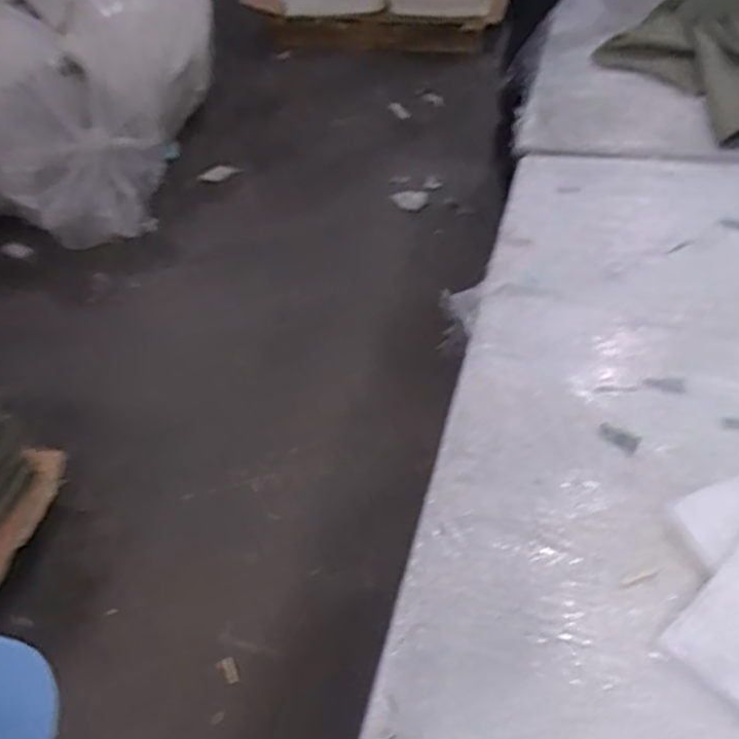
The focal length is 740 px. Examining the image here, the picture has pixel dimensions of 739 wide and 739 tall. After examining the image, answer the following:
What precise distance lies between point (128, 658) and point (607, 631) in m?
1.052

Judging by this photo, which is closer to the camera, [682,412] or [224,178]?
[682,412]

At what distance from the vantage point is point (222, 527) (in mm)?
1632

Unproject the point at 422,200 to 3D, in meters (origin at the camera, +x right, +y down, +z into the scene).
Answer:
(0.174, -0.540, 2.349)

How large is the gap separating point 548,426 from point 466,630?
27.5cm

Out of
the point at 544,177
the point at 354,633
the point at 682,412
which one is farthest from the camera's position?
the point at 354,633

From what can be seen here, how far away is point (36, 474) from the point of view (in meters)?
1.579

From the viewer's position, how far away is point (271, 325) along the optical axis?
199.4 centimetres

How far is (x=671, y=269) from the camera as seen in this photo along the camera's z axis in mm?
1054

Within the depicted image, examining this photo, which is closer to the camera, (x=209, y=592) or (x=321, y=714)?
(x=321, y=714)

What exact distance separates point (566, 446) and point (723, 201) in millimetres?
548

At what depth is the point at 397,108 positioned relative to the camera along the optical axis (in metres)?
2.537

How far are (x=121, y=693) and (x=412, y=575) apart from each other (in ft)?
2.859

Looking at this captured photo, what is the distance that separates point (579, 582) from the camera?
2.503 ft

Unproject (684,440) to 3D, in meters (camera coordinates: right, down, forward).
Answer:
(0.368, 0.083, 0.841)

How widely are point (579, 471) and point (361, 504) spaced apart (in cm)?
82.6

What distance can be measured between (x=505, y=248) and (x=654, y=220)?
24.0 cm

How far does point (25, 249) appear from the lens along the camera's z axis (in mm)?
2374

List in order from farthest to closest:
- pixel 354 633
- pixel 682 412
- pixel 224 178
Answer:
pixel 224 178 → pixel 354 633 → pixel 682 412

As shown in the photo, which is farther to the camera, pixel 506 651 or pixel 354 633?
pixel 354 633

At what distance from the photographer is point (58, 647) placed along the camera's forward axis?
146.9 centimetres

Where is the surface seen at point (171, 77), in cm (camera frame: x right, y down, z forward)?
(-67.7, -100.3, 257.1)

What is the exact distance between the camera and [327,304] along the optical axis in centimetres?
206.7
